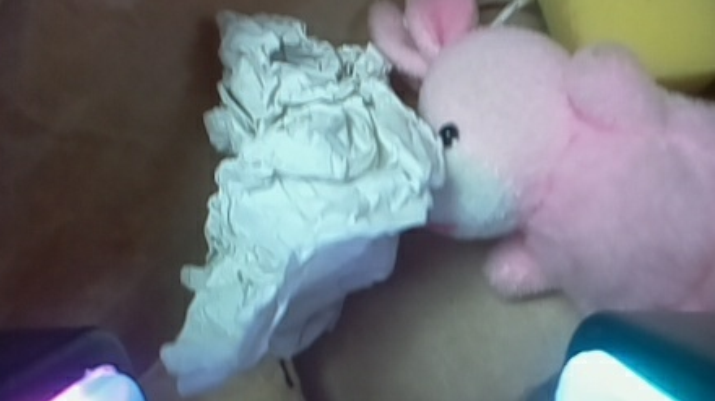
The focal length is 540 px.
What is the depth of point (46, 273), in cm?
12.4
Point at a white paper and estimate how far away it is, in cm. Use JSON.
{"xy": [304, 184], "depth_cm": 8.8}
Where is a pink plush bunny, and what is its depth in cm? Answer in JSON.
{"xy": [615, 176], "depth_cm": 8.3}
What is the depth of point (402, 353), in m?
0.119
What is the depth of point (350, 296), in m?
0.127
